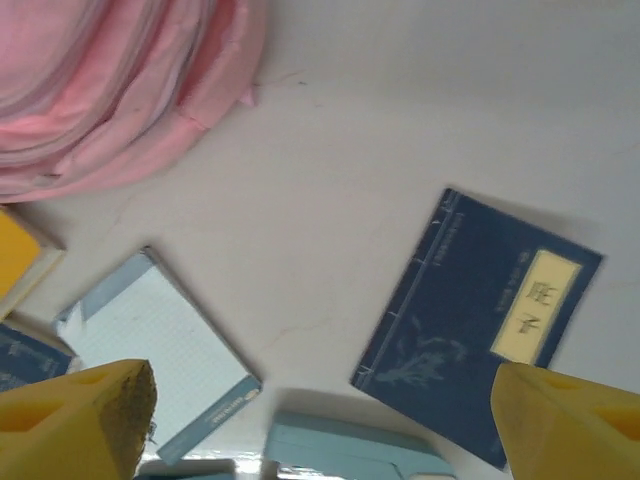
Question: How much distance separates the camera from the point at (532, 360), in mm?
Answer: 308 millimetres.

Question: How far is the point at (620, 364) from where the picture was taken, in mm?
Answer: 345 millimetres.

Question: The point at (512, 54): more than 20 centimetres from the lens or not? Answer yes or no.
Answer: Yes.

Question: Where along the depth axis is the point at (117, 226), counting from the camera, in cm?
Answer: 32.0 centimetres.

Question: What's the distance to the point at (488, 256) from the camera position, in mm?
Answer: 324 millimetres.

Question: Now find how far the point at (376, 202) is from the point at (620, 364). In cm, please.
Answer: 26.1 centimetres.

